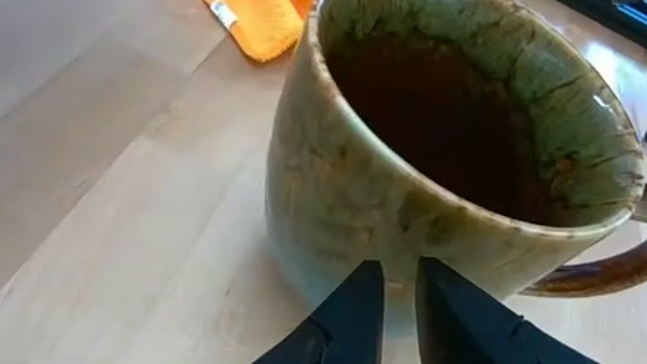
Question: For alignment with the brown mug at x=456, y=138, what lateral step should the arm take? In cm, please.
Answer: It's 2.9 cm to the right.

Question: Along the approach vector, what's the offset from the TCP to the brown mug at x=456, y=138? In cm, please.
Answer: It's 8.9 cm.

